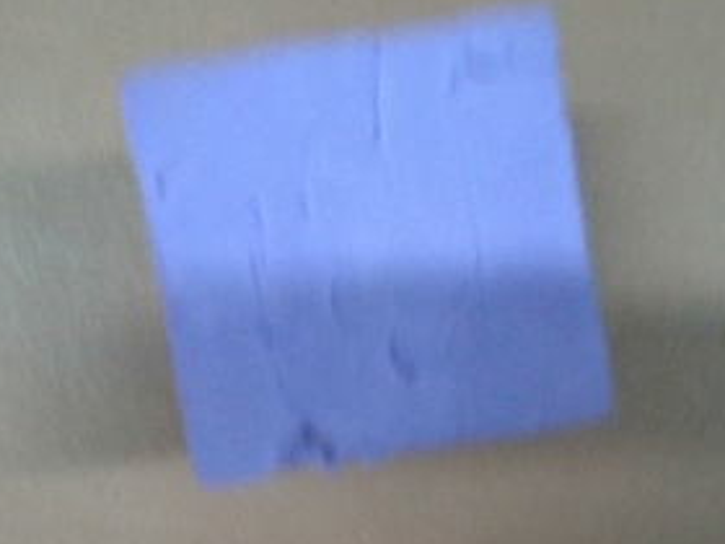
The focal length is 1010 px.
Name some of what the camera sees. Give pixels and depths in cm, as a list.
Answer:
- purple-blue block (368, 239): 14.2 cm

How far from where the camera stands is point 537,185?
143 millimetres

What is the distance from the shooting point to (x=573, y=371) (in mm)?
143

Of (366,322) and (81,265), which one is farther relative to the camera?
(81,265)

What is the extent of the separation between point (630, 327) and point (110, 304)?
4.09 inches

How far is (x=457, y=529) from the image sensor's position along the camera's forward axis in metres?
0.199

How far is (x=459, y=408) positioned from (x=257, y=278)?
34 millimetres

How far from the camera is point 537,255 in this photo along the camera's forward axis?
143 millimetres

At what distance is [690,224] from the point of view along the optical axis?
0.205 meters

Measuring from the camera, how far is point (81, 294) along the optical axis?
19.7 cm

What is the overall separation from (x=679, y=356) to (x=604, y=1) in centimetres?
7.2

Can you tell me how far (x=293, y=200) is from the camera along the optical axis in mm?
142

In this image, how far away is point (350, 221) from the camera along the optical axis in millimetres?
142

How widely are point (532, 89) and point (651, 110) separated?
71 millimetres

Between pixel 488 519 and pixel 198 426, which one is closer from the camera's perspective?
pixel 198 426

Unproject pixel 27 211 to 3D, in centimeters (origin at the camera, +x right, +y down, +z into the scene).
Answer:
(-6.5, -1.1, 19.7)

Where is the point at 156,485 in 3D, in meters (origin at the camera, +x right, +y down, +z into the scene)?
(-0.041, 0.042, 0.196)
